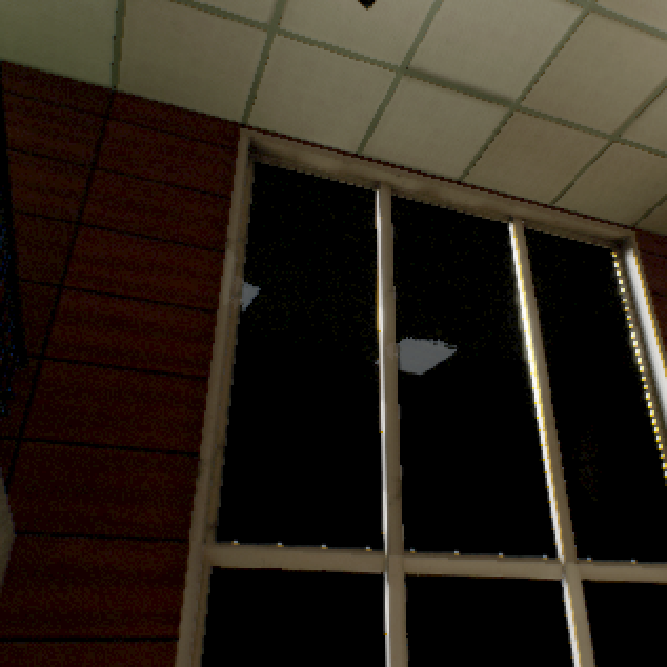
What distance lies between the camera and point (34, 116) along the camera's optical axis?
4985 mm

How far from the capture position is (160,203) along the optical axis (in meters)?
4.99

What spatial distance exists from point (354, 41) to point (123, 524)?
3541 mm

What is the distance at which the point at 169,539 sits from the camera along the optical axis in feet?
13.2

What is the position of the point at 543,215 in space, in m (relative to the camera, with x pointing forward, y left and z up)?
(6.30, -2.06, 1.16)

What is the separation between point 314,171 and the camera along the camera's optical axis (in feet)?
19.1

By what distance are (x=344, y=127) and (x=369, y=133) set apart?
0.75ft

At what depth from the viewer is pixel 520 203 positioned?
6214 mm

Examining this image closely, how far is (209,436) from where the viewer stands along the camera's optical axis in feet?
14.2

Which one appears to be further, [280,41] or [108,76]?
[108,76]

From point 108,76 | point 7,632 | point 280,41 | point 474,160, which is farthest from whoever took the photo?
point 474,160

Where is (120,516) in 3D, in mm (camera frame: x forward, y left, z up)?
(3989, 1160, -1004)

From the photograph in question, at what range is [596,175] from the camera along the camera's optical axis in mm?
5949

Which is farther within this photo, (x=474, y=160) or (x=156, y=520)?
(x=474, y=160)

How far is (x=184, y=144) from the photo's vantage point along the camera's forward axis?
530 cm

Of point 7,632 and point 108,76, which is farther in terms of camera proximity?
point 108,76

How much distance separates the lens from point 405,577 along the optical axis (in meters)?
4.50

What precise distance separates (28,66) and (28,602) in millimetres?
3728

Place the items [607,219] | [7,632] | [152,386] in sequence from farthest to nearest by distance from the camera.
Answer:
[607,219] > [152,386] > [7,632]

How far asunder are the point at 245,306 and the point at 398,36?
2258 millimetres

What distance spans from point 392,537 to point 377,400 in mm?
984

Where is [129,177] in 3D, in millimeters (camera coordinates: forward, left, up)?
(5002, 1453, 1151)

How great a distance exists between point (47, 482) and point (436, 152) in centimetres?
390
